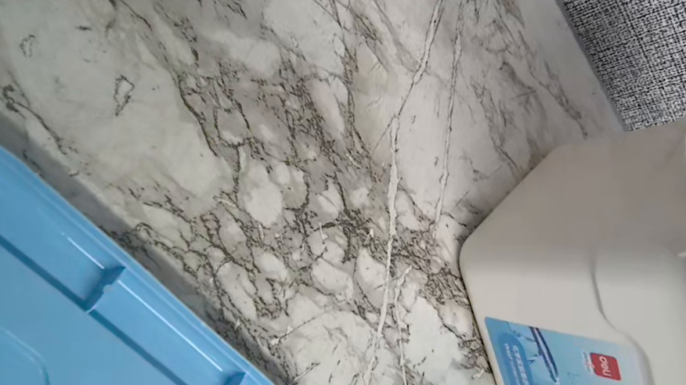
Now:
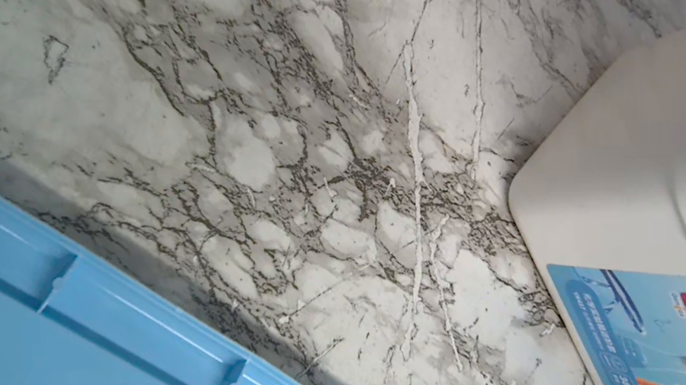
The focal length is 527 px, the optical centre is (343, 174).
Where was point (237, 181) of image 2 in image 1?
[252, 217]
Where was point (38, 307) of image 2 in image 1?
[87, 308]
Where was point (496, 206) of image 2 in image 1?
[449, 262]
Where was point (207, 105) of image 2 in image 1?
[236, 149]
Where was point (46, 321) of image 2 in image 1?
[91, 321]
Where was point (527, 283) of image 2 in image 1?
[466, 331]
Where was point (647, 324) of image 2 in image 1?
[561, 375]
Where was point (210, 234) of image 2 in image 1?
[225, 260]
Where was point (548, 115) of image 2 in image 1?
[496, 190]
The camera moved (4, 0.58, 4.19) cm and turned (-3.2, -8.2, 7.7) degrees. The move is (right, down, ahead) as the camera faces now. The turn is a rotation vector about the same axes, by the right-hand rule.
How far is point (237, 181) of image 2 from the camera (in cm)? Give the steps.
Match in image 1: (252, 217)
Lens distortion: small
Without the rotation = (252, 217) rotated by (3.2, 8.2, -7.7) degrees = (333, 194)
Shift in x = 333 - 237 = 96 px
Pixels from centre = 333 - 343 = -10 px
Depth = (focal length * move right - pixels from centre * move ahead) / shift = (527 * 4 - (-10) * 4.19) / 96 = (2108 - (-41.9)) / 96 = 2149.9 / 96 = 22.4 cm
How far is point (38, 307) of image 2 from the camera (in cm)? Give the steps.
Match in image 1: (87, 308)
Lens distortion: small, but non-square pixels can throw off triangulation
Estimated depth ≈ 17.8 cm
